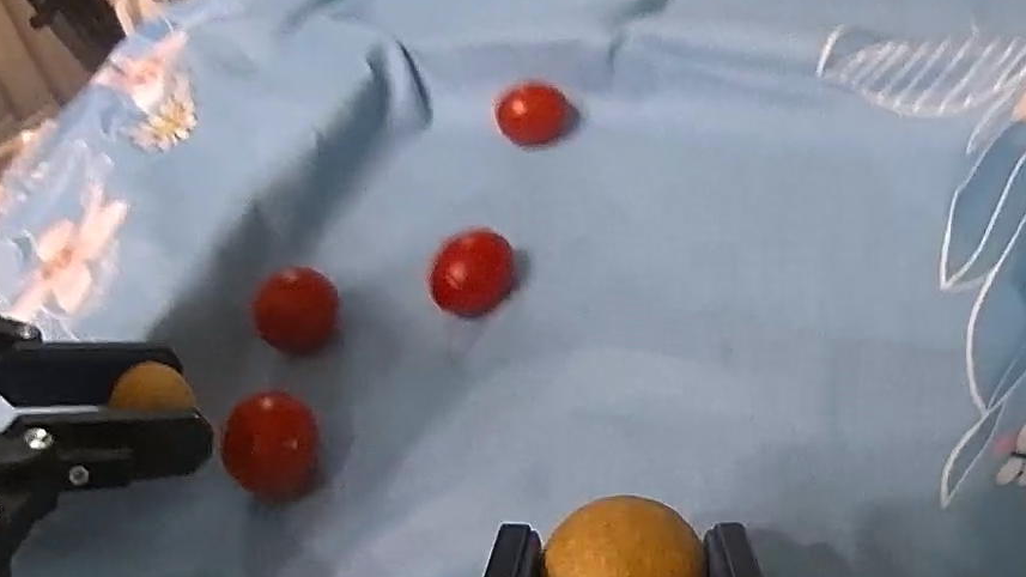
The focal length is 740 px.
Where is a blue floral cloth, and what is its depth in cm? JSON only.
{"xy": [927, 195], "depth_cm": 23.8}
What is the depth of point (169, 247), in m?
0.284
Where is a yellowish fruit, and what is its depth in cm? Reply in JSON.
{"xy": [621, 563], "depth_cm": 10.6}
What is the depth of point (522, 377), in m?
0.216
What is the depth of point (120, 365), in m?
0.168
